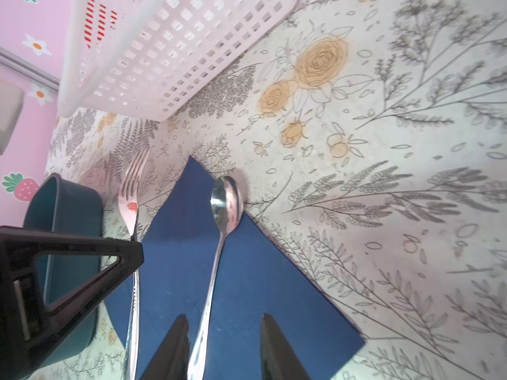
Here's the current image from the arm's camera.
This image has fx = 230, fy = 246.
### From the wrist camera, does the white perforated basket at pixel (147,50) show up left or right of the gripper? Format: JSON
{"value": "left"}

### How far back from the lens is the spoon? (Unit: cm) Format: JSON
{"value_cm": 18.8}

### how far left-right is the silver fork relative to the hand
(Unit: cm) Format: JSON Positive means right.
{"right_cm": -13.2}

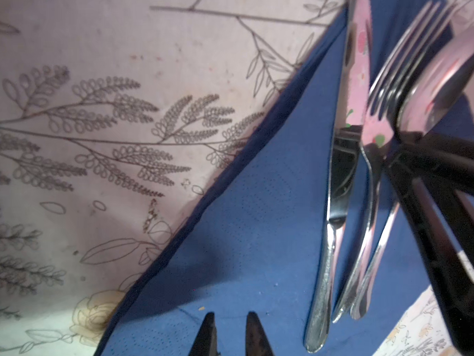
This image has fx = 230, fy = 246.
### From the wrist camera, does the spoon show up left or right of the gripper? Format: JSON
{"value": "right"}

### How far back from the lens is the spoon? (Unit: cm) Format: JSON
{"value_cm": 10.2}

